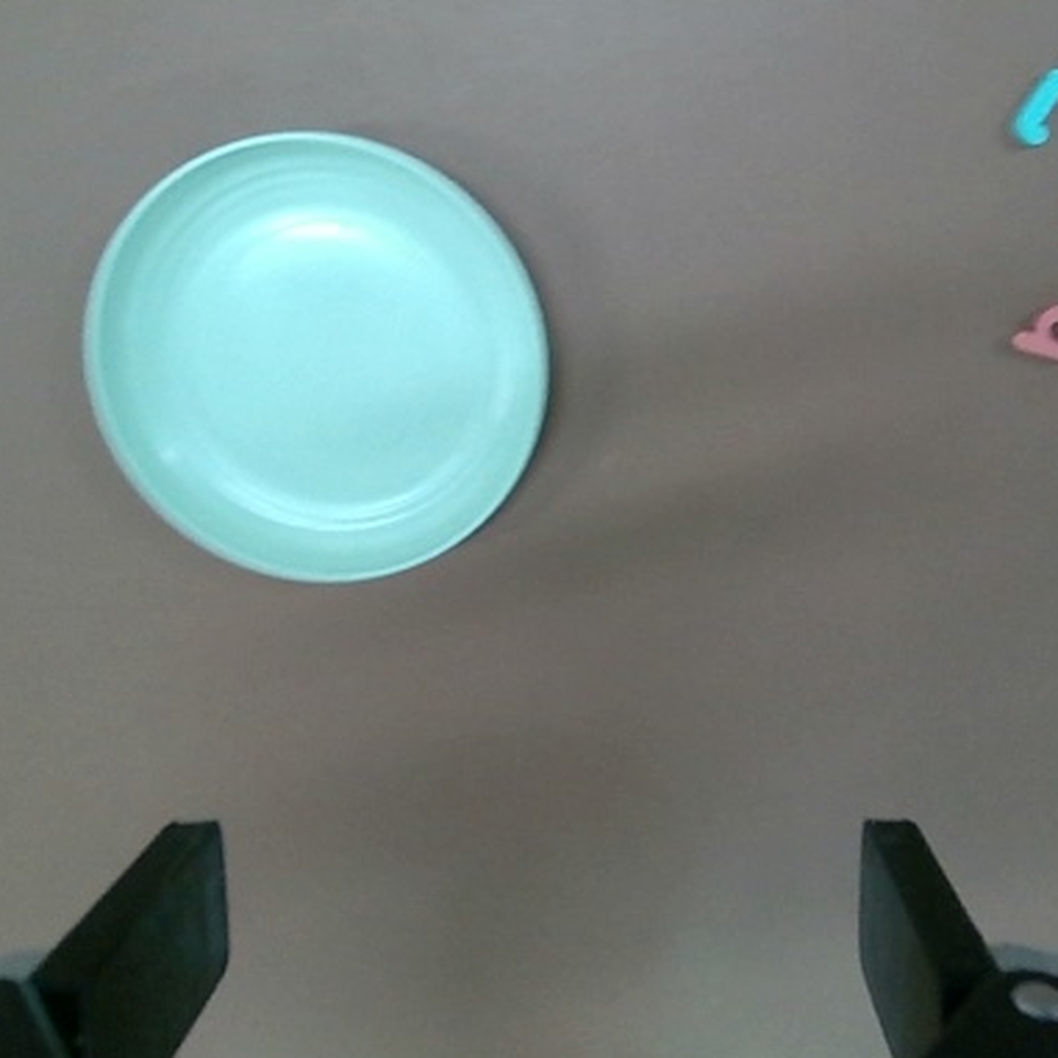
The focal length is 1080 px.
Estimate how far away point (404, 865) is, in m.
0.561
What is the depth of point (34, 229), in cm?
47.4
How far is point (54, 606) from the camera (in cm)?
52.0
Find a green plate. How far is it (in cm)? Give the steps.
Pixel: (317, 354)
Edges: (84, 356), (548, 356)
Apparent size = 548 - 84 = 464 px
Real size: about 20.0 cm
Depth = focal length * real size / apparent size = 1080 * 20.0 / 464 = 46.6 cm
